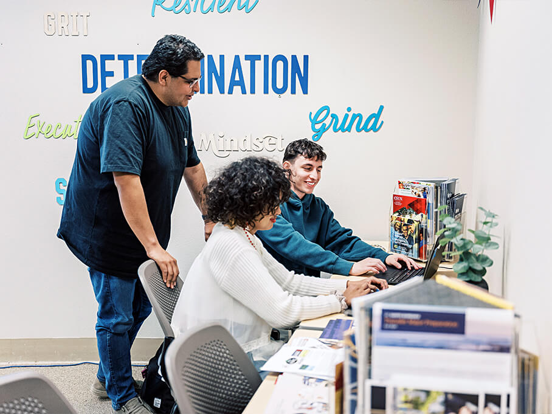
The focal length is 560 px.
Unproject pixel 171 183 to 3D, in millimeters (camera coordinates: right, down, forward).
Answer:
(-442, -100, 2342)

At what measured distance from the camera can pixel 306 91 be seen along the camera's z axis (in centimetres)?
291

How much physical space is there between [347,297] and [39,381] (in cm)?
105

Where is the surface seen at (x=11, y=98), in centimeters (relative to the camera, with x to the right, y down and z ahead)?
(-141, -58, 297)

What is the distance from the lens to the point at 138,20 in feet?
9.52

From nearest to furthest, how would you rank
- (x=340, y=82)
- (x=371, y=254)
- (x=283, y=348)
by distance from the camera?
(x=283, y=348) < (x=371, y=254) < (x=340, y=82)

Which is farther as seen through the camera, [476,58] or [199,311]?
[476,58]

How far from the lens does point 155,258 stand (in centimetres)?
211

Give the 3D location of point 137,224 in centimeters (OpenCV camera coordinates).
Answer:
(-54, 7, 216)

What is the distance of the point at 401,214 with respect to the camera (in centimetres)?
245

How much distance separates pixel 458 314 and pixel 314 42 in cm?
230

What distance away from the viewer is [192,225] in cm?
307

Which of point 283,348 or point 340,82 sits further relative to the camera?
point 340,82

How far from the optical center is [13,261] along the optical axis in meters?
3.09

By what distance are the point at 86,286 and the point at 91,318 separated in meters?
0.19

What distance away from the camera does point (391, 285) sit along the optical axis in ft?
6.87

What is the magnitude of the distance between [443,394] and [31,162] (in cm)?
276

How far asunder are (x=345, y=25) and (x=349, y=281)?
1.49 m

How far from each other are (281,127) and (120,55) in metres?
0.93

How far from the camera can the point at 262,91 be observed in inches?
115

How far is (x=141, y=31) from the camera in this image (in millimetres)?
2908

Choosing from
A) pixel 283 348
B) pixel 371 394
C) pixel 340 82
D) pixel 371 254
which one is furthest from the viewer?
pixel 340 82

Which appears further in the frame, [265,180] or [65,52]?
[65,52]
